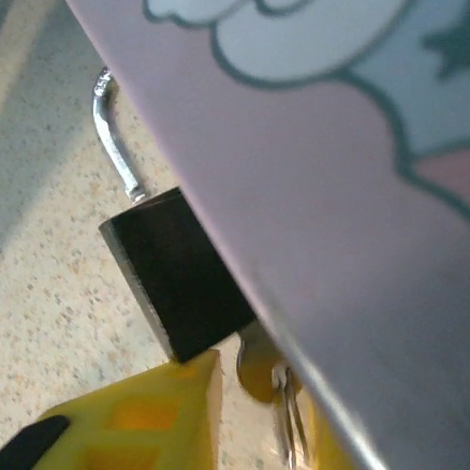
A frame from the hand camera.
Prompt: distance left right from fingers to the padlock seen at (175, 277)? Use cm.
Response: 1.6 centimeters to the left

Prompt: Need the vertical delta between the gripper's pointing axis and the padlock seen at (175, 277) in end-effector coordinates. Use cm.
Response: 3.0 centimeters up

